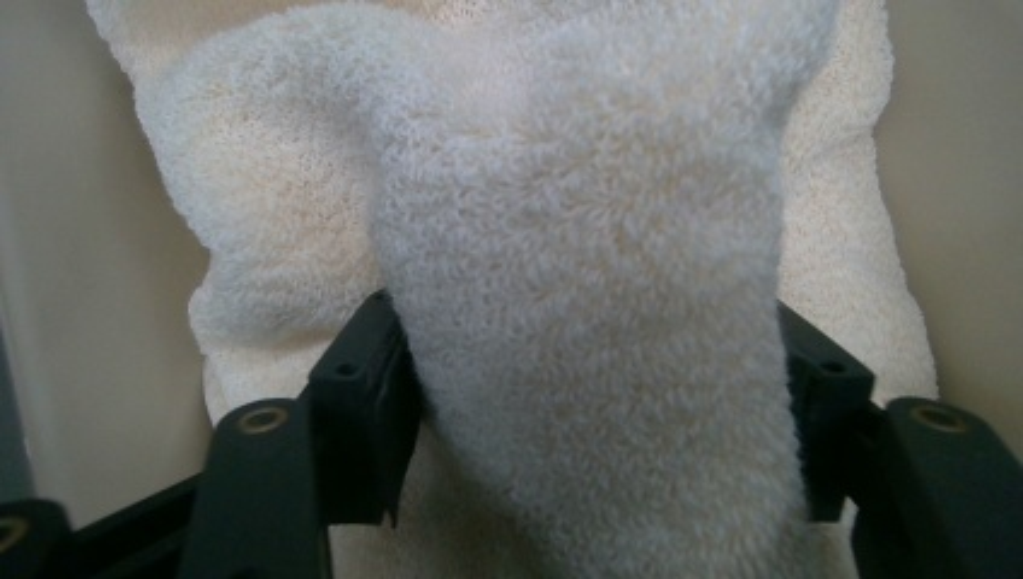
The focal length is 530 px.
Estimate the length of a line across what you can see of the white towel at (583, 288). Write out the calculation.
Actual span ~ 14.5 cm
Edge pixels: (201, 288), (903, 288)
Span in the image = 903 - 201 = 702 px
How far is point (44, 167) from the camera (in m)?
0.10
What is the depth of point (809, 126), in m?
0.11
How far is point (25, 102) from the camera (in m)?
0.10
